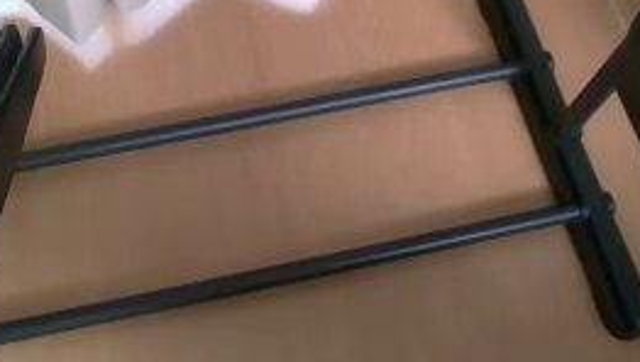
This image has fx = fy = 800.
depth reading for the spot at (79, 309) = 29.5 inches
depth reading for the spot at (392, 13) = 35.9 inches
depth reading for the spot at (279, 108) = 33.1 inches
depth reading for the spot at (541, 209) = 32.2 inches
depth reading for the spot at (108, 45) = 34.0 inches
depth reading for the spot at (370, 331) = 30.5 inches
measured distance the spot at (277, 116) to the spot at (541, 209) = 11.1 inches
